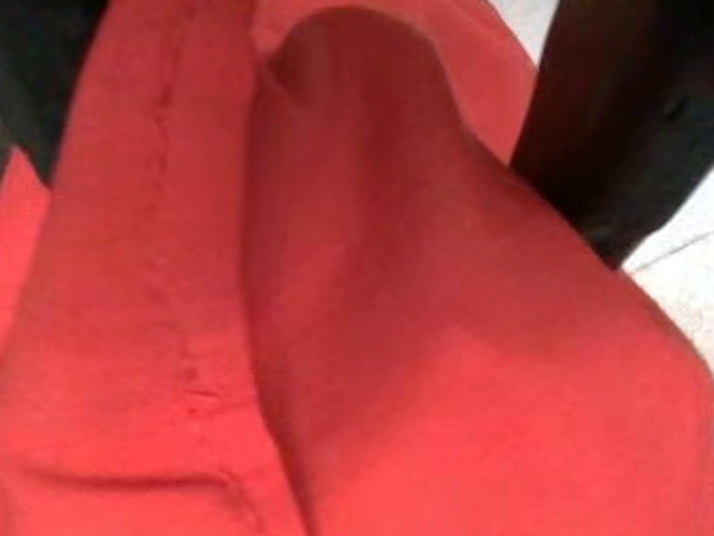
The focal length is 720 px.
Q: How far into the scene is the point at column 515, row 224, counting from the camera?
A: That's 78 mm.
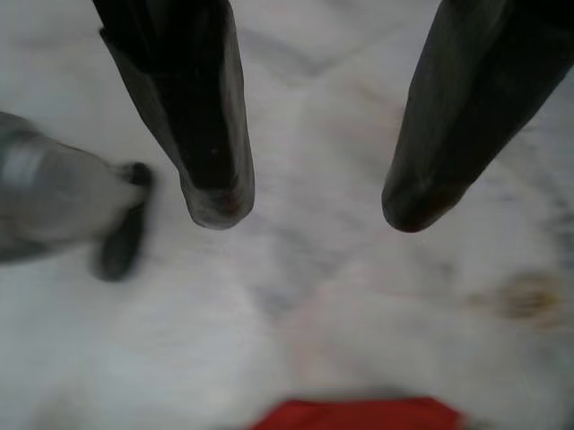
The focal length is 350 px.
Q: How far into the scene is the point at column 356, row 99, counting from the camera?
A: That's 691 mm.
